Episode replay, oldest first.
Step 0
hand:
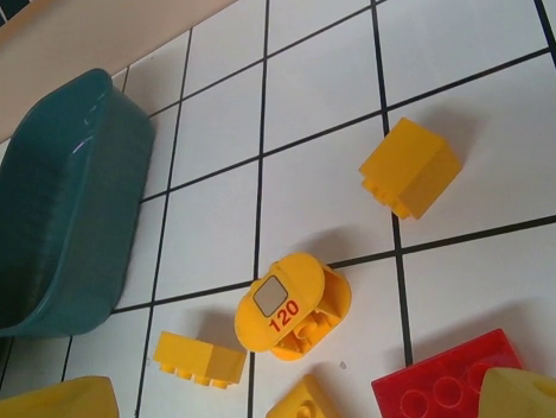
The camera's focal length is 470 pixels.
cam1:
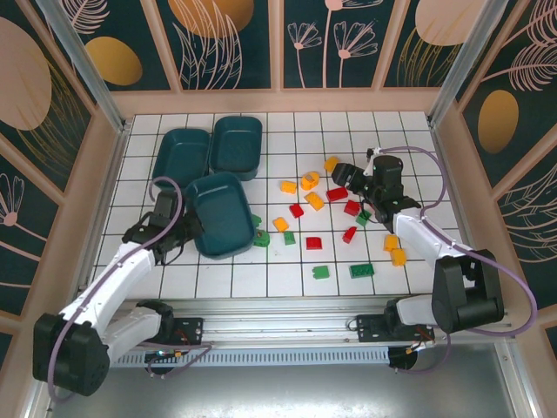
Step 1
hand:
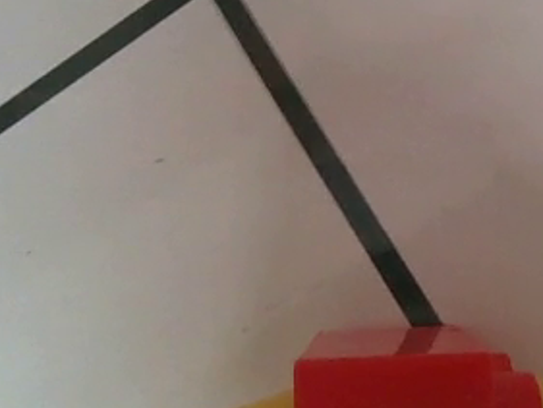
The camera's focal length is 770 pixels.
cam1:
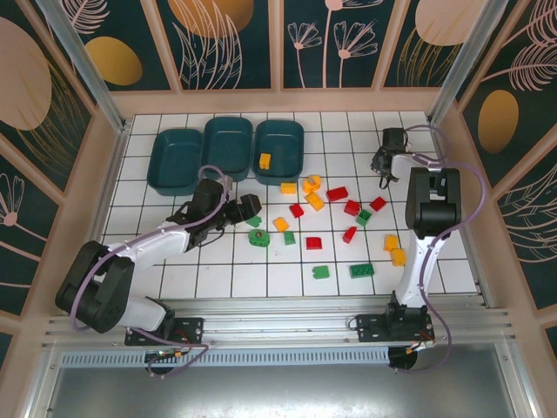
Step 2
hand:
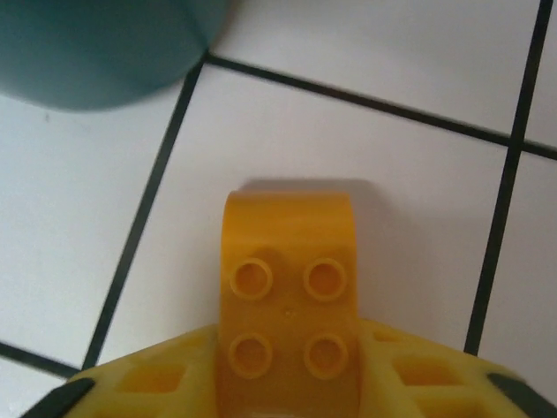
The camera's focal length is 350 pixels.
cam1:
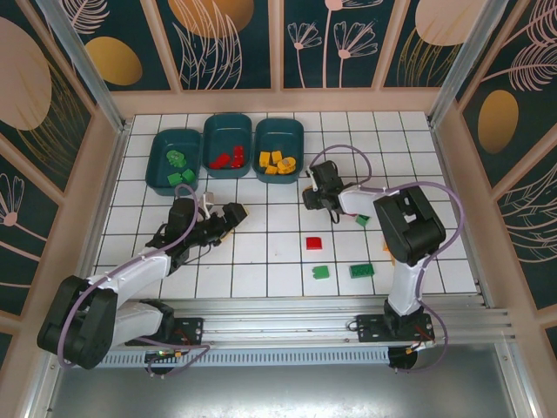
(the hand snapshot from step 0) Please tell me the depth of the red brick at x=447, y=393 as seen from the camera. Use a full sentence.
The distance between the lens and the red brick at x=447, y=393 is 19.6 centimetres.
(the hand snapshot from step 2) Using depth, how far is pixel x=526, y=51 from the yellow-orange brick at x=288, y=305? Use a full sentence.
The distance of pixel x=526, y=51 from the yellow-orange brick at x=288, y=305 is about 10.7 centimetres.
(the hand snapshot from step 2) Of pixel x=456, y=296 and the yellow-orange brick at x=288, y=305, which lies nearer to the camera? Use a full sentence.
Between pixel x=456, y=296 and the yellow-orange brick at x=288, y=305, the one closer to the camera is the yellow-orange brick at x=288, y=305.
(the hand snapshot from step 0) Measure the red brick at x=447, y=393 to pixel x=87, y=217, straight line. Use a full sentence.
As the crow flies, the red brick at x=447, y=393 to pixel x=87, y=217 is 28.0 centimetres.
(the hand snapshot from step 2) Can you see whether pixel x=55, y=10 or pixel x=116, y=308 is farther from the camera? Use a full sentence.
Given pixel x=55, y=10 and pixel x=116, y=308, the farther one from the lens is pixel x=116, y=308.
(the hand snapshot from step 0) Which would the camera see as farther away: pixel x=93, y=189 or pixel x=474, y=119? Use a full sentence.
Comparing pixel x=93, y=189 with pixel x=474, y=119, the object at greater depth is pixel x=93, y=189.
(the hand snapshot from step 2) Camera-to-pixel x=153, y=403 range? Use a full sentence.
Pixel x=153, y=403 sits 5.7 centimetres from the camera.
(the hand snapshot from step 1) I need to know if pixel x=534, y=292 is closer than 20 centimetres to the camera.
yep
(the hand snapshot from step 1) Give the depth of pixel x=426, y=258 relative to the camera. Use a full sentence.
From the lens, pixel x=426, y=258 is about 10.5 centimetres away.
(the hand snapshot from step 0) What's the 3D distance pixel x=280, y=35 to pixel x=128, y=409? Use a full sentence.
Going straight from pixel x=280, y=35 to pixel x=128, y=409 covers 32.0 centimetres.
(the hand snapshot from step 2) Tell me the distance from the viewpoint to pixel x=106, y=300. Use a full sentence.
The distance from the camera to pixel x=106, y=300 is 9.9 centimetres.
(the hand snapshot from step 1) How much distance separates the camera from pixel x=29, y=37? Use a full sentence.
Along the camera's viewing axis, pixel x=29, y=37 is 12.7 centimetres out.
